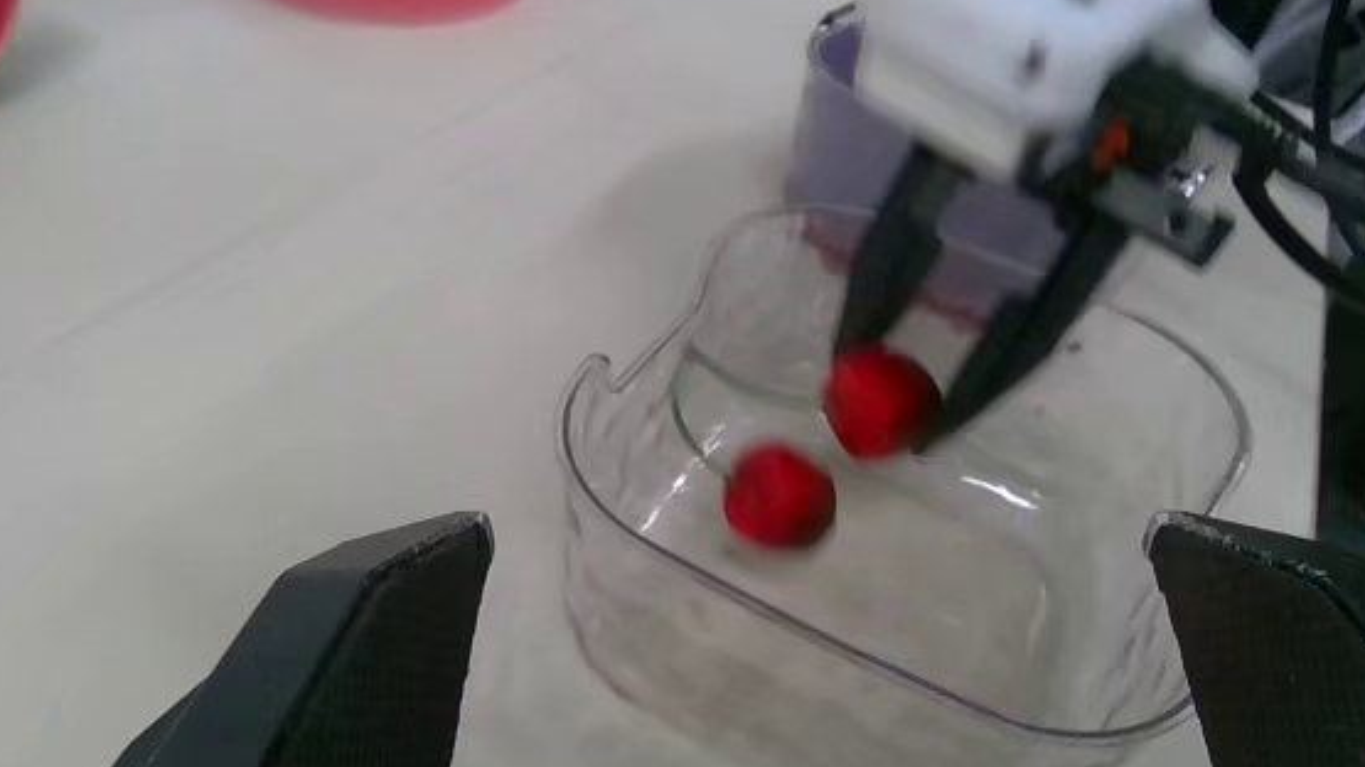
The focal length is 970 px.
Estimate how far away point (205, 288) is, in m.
0.328
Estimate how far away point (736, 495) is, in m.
0.273
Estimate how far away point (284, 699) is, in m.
0.062
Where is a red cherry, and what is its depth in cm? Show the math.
Position in the image: (775, 490)
Edge pixels: (724, 495), (834, 495)
Apparent size = 834 − 724 = 110 px
Real size ≈ 3.1 cm
Distance = focal length × real size / apparent size = 970 × 3.1 / 110 = 27.3 cm
